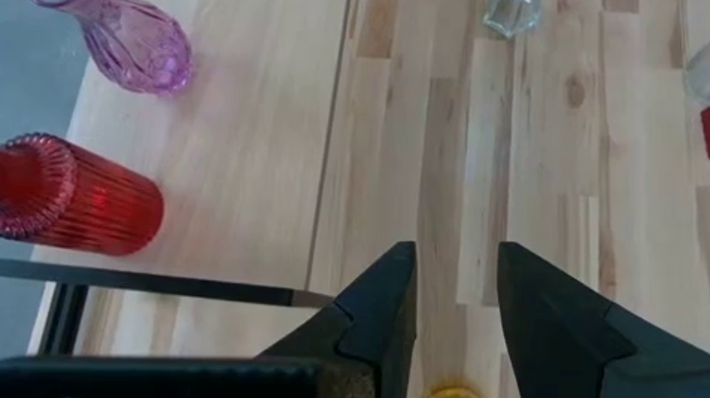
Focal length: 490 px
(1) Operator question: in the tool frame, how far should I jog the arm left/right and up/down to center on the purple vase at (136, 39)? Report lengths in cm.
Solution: 19.1 cm to the left and 3.5 cm up
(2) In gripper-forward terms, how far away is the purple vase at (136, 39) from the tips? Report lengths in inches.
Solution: 8.7 in
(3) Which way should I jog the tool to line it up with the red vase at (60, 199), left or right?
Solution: Left
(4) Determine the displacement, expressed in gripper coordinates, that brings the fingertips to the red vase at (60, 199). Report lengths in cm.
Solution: 20.0 cm to the left, 4.0 cm down and 13.7 cm forward
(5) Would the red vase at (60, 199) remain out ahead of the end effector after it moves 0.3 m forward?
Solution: No
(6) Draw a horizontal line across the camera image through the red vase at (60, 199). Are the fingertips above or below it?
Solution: Below
